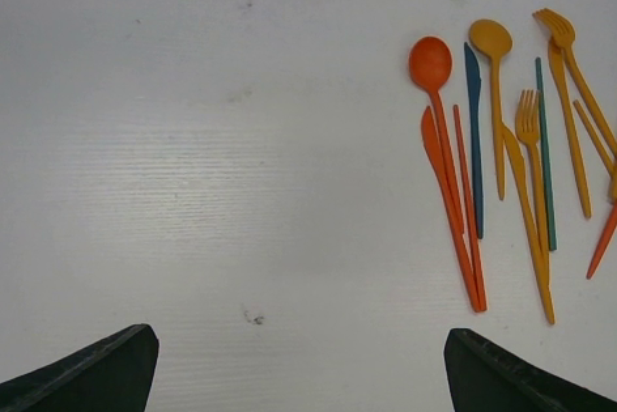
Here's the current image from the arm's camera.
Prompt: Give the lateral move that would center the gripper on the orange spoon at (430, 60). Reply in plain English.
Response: Just about 102mm right.

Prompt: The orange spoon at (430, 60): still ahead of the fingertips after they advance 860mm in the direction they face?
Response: nope

